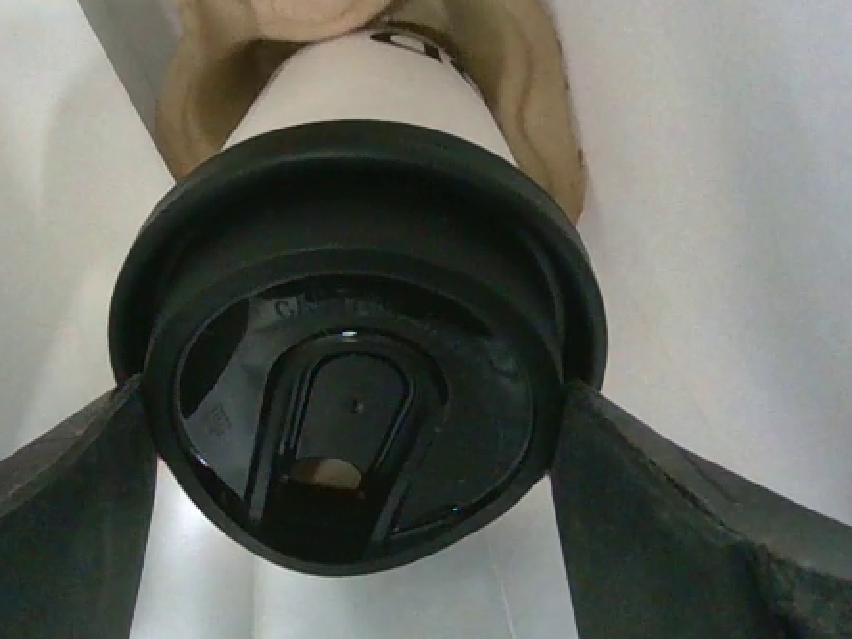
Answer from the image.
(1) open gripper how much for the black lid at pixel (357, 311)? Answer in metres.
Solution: Around 0.076 metres, I'd say.
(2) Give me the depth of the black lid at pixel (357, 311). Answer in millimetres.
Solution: Maybe 125 millimetres.
